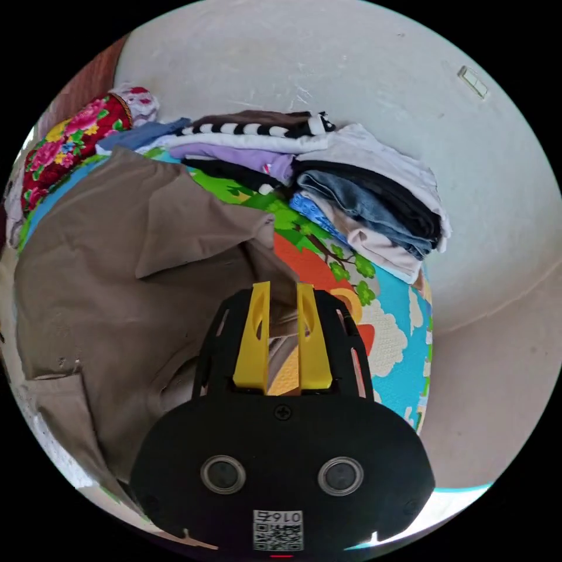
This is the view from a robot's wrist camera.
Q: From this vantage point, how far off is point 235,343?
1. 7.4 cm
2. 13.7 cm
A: 1
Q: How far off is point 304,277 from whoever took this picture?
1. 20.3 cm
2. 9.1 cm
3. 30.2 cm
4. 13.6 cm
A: 3
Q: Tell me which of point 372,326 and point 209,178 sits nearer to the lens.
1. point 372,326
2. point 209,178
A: 1
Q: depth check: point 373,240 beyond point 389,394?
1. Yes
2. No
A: 1
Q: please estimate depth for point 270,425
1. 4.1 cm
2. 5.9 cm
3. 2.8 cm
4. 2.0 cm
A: 1
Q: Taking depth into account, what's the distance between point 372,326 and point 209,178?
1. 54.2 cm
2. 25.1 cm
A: 1
